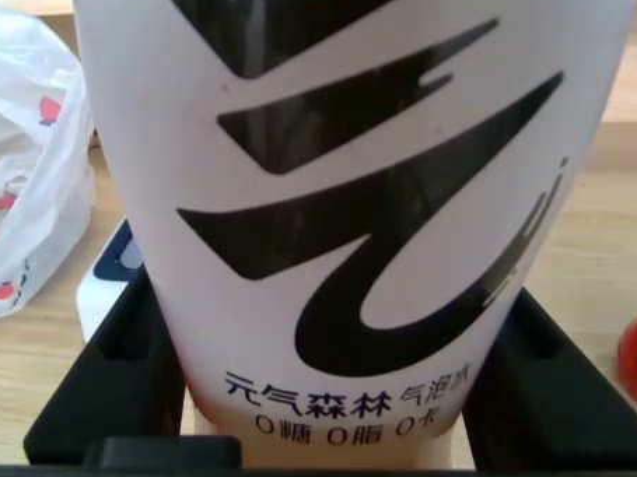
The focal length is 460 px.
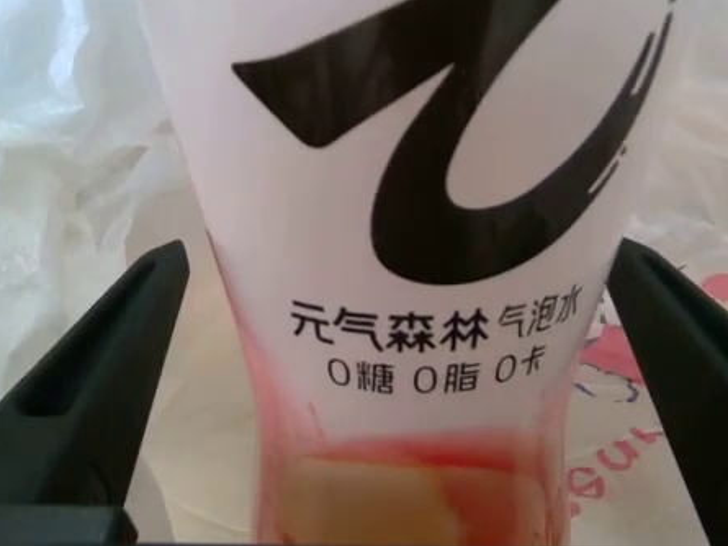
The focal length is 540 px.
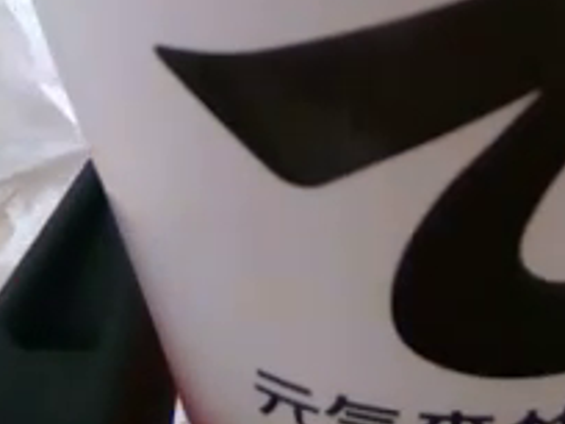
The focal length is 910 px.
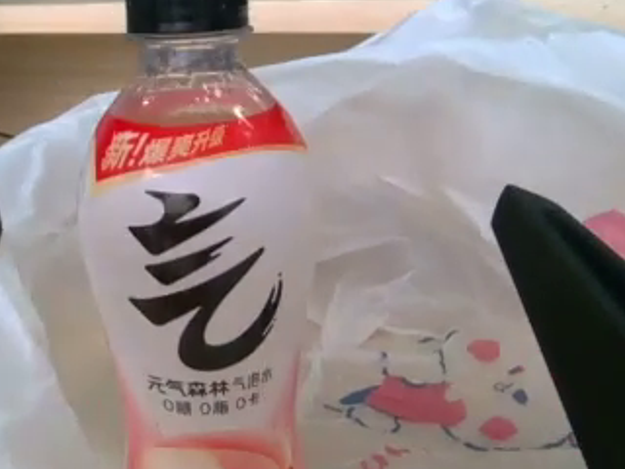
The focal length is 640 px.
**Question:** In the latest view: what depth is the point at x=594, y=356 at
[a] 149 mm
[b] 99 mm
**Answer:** b

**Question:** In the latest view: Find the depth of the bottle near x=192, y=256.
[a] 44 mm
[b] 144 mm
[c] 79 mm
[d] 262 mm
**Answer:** b

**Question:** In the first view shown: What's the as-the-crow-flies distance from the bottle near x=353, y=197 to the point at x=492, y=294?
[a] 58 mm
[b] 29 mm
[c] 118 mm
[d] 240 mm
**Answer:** b

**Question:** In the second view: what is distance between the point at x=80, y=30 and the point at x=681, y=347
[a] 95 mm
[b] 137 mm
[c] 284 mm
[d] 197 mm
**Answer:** b

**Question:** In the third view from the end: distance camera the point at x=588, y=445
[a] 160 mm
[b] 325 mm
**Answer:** a

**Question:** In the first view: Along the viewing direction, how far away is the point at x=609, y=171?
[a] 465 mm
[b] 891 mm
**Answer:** a

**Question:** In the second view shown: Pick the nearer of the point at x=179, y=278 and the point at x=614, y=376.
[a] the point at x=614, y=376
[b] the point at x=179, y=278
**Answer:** b

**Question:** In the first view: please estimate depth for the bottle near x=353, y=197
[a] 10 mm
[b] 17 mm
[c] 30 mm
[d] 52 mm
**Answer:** d

